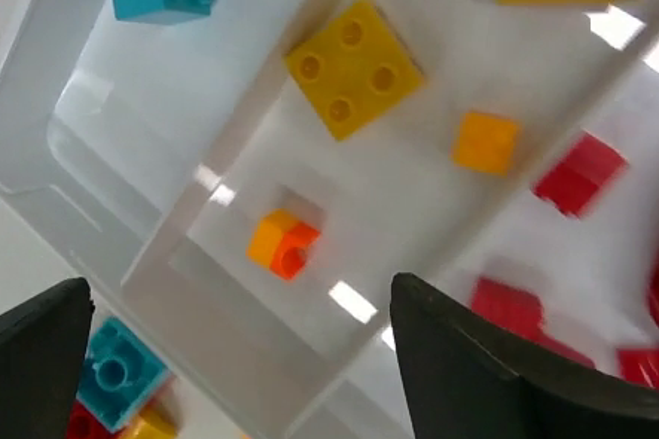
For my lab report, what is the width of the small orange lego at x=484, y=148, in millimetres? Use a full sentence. The estimated width of the small orange lego at x=484, y=148 is 16 mm.
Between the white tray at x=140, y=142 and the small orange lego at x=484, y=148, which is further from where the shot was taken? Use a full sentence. When the small orange lego at x=484, y=148 and the white tray at x=140, y=142 are compared by camera distance, the farther is the white tray.
